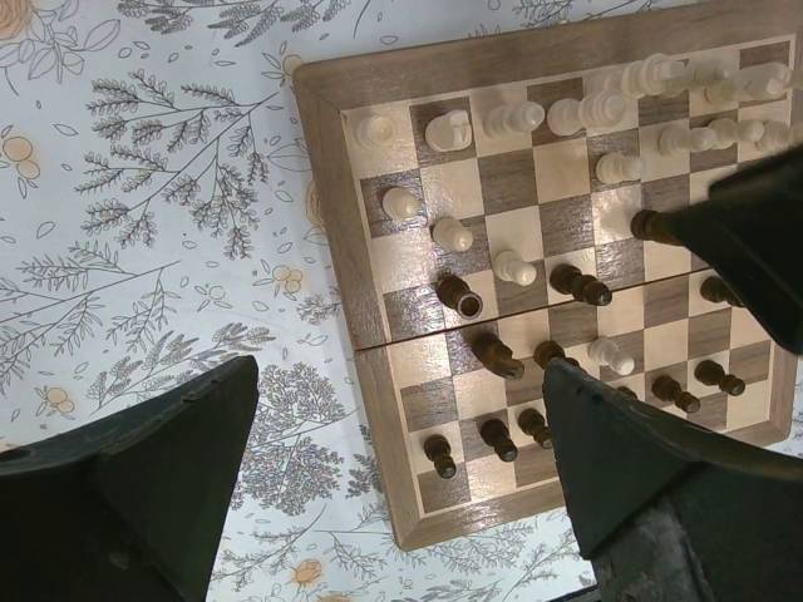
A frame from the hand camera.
1. Pulling the pale chessmen at pixel (589, 113) to centre it in the picture: is the leading edge its left or right side?
A: left B: right
A: left
2. If the picture were mirrored top-to-bottom, would the dark chessmen at pixel (502, 439) then sit nearer the bottom edge than the pale chessmen at pixel (589, 113)?
A: no B: yes
A: no
